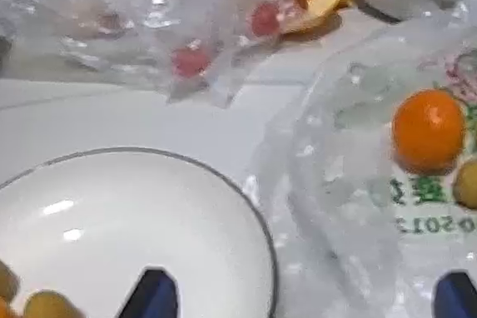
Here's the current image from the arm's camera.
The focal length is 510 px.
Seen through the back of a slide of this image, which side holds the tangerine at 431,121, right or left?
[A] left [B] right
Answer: [A]
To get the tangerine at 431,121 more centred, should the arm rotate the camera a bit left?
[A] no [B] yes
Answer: [A]
